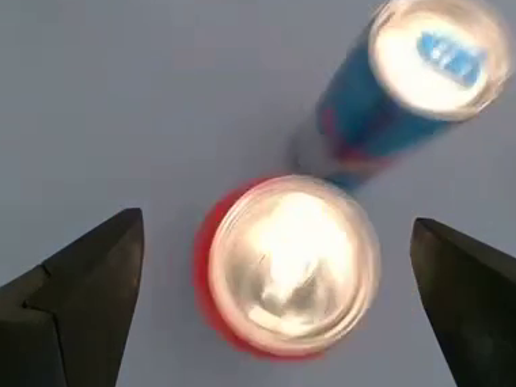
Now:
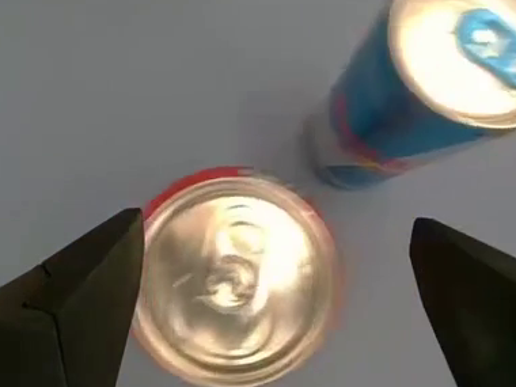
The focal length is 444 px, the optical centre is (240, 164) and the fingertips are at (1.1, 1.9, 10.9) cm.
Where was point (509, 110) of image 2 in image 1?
[465, 105]
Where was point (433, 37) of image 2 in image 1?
[403, 53]
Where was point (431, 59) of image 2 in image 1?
[404, 70]
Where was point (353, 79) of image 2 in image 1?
[339, 93]
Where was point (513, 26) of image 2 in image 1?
[459, 40]
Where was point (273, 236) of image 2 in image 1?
[319, 224]
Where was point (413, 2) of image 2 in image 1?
[385, 27]
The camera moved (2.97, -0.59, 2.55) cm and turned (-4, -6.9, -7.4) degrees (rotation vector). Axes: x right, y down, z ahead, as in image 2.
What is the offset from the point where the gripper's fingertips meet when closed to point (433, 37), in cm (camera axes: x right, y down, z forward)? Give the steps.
In image 1: (403, 53)
Lens distortion: small
With the camera's turn undone = (403, 53) rotated by (4, 6.9, 7.4) degrees = (487, 40)
Shift in x = 487 - 433 = 54 px
Pixels from centre = 487 - 240 = 247 px
Depth = (focal length · move right - pixels from centre · move ahead) / shift = (444 · 2.97 - 247 · 2.55) / 54 = (1318.68 - 629.85) / 54 = 688.83 / 54 = 12.8 cm
Right of the camera = (x - centre x) · depth / focal length = (433 - 240) · 12.8 / 444 = 5.6 cm
Down from the camera = (y - centre y) · depth / focal length = (37 - 164) · 12.8 / 444 = -3.7 cm
From the fingertips = (right, down, depth) - fingertips = (5.6, -3.7, 12.8) - (1.1, 1.9, 10.9) = (4.5, -5.6, 1.9) cm
If I closed now, would that point be between the fingertips? no
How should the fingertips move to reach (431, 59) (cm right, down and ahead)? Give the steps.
In image 1: (404, 70)
Lens distortion: small
With the camera's turn undone = (404, 70) rotated by (4, 6.9, 7.4) degrees = (485, 58)
Shift in x = 485 - 431 = 54 px
Pixels from centre = 485 - 240 = 245 px
Depth = (focal length · move right - pixels from centre · move ahead) / shift = (444 · 2.97 - 245 · 2.55) / 54 = (1318.68 - 624.75) / 54 = 693.93 / 54 = 12.9 cm
Right of the camera = (x - centre x) · depth / focal length = (431 - 240) · 12.9 / 444 = 5.5 cm
Down from the camera = (y - centre y) · depth / focal length = (59 - 164) · 12.9 / 444 = -3.1 cm
From the fingertips = (right, down, depth) - fingertips = (5.5, -3.1, 12.9) - (1.1, 1.9, 10.9) = (4.4, -5.0, 2.0) cm
If I closed now, would that point be between the fingertips? no
